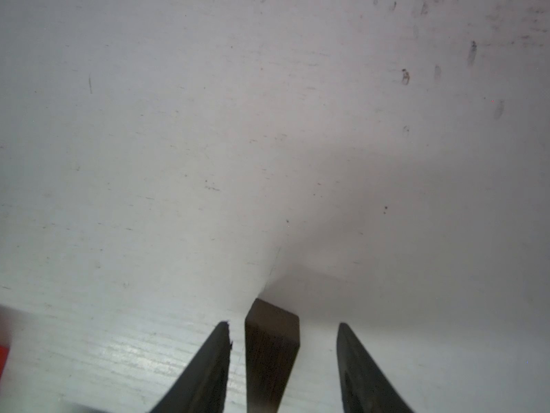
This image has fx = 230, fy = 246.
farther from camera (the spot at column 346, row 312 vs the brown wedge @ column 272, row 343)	spot at column 346, row 312
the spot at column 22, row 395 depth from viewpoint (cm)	13.3
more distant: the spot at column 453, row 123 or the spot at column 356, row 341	spot at column 453, row 123
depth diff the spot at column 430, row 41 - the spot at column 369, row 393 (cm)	7.2
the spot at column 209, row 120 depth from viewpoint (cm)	13.5
